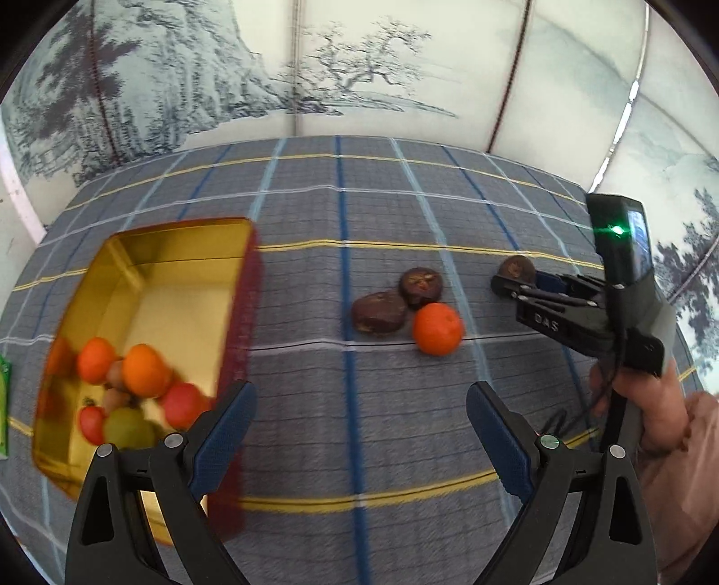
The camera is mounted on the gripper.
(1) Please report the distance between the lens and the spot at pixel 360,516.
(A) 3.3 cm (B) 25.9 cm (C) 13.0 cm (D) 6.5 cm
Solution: C
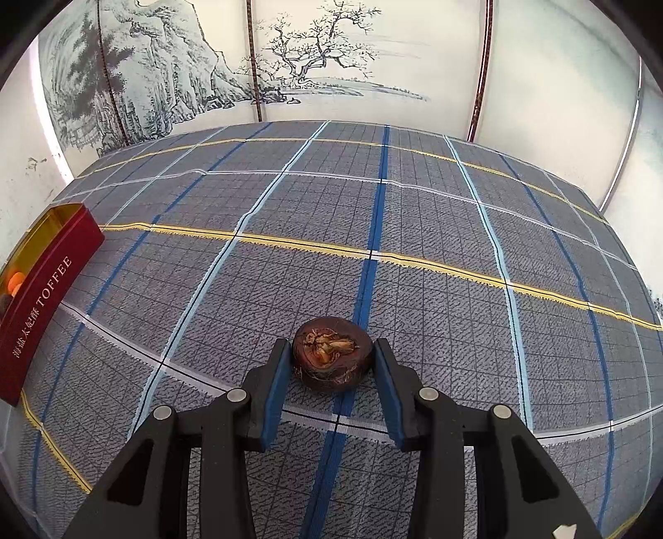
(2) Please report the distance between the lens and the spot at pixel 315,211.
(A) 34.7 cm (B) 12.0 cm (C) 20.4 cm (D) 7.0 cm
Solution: C
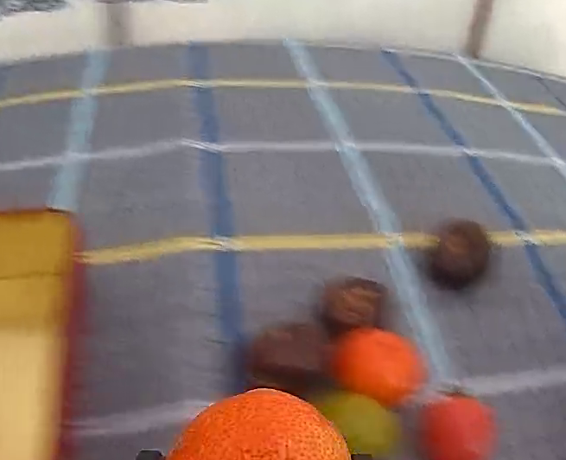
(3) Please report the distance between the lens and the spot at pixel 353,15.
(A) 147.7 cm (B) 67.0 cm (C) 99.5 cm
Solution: B
